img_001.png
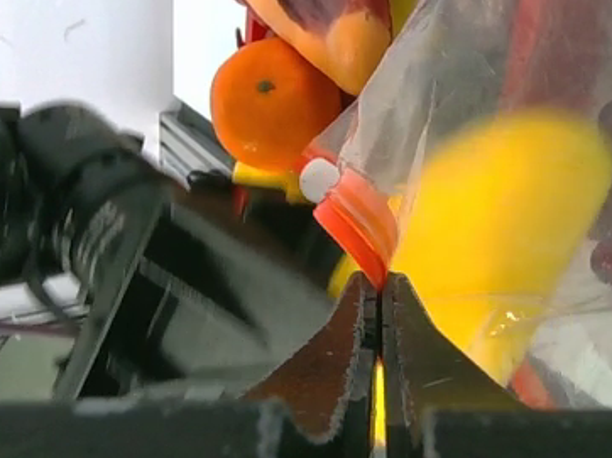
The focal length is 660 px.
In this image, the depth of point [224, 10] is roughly 75 cm.
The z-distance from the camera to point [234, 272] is 21 cm.
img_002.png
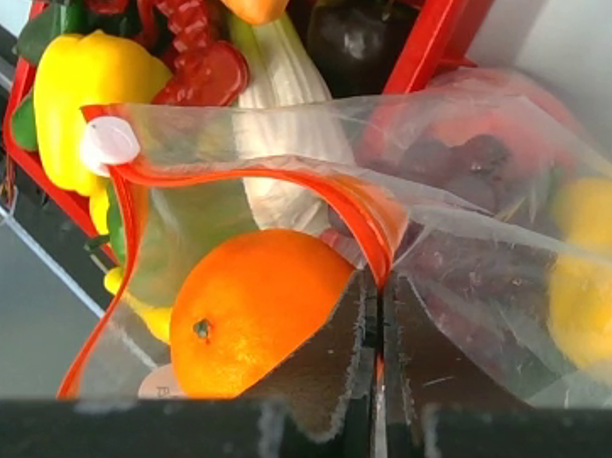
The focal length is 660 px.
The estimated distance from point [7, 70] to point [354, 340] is 64 cm.
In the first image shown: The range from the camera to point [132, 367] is 22 cm.
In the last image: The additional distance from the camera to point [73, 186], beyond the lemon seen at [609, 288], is 16 cm.
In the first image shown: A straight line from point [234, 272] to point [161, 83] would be 81 cm long.
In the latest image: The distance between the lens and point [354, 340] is 10 cm.
